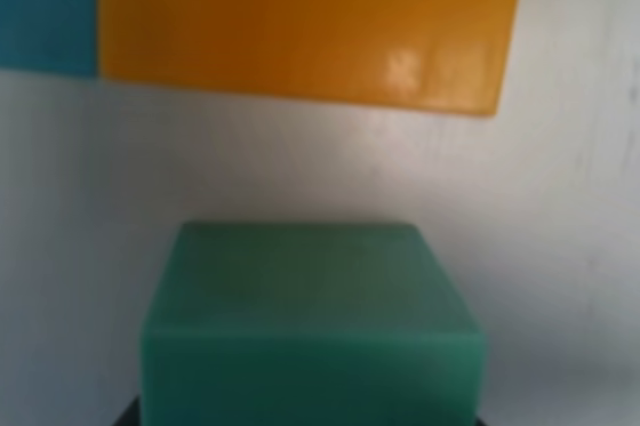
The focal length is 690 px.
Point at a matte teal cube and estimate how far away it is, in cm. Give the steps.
Pixel: (313, 353)
Edge pixels: (142, 370), (481, 370)
Apparent size = 481 - 142 = 339 px
Real size: about 3.8 cm
Depth = focal length * real size / apparent size = 690 * 3.8 / 339 = 7.7 cm
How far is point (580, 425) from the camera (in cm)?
12.7
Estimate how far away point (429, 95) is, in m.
0.074
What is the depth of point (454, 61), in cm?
7.3
